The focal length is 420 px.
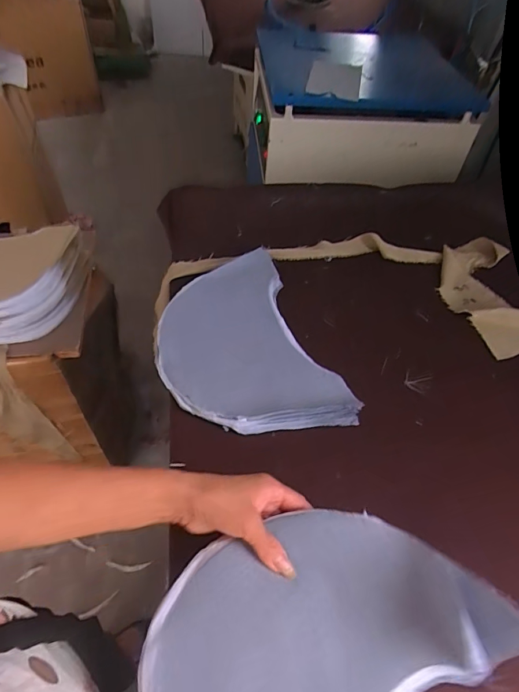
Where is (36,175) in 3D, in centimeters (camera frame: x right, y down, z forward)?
(-73.3, -56.2, 138.5)

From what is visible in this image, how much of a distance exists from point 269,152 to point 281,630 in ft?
3.187

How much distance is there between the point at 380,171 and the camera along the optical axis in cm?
109.8

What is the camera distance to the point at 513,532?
454 mm

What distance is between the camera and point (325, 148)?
1.024 meters

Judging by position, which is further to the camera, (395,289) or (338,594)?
(395,289)

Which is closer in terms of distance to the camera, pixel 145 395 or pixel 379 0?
pixel 145 395

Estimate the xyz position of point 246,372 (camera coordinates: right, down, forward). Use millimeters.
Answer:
(-16, 33, 531)

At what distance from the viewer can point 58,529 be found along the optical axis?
0.320m

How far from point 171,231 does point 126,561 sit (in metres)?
0.887

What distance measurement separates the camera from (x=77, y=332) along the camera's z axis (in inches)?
32.40

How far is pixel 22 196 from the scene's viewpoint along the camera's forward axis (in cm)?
141.5

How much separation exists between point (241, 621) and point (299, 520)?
0.301 feet

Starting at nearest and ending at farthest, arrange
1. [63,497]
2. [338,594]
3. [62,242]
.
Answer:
[63,497], [338,594], [62,242]

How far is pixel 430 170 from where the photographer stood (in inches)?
43.14

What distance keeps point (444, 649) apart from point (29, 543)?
32.8cm

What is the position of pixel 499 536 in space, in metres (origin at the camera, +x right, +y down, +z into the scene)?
(0.257, 0.205, 0.452)

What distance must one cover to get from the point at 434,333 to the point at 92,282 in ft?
2.268

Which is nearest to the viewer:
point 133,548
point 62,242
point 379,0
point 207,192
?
point 207,192

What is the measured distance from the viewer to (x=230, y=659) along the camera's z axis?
13.08 inches

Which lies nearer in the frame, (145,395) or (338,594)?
(338,594)

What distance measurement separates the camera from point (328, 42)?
115.4 centimetres

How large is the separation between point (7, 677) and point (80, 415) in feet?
2.225
